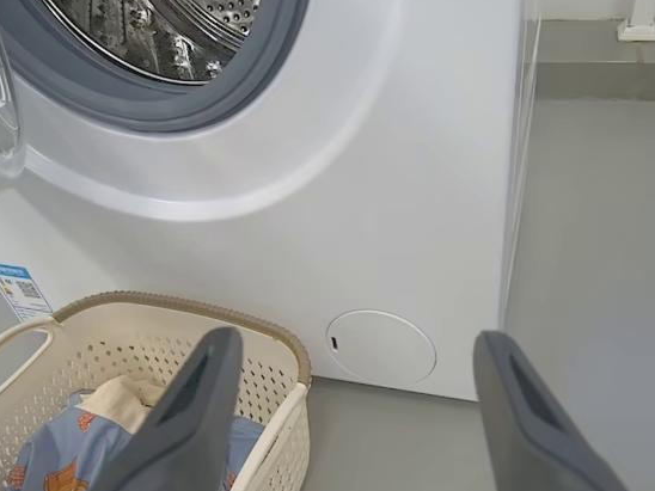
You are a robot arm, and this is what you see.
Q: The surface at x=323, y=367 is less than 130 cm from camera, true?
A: Yes.
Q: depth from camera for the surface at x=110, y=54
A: 54.1 cm.
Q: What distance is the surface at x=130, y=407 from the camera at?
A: 53.8 cm.
